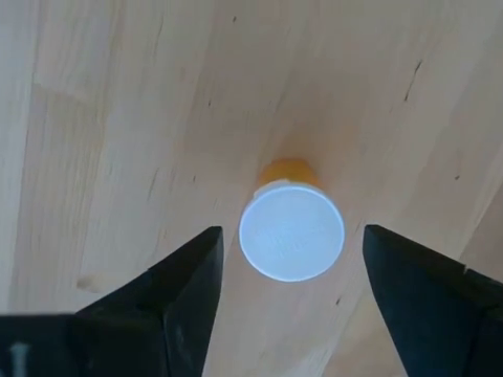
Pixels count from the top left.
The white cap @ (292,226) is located 35mm from the end effector's fingertips.
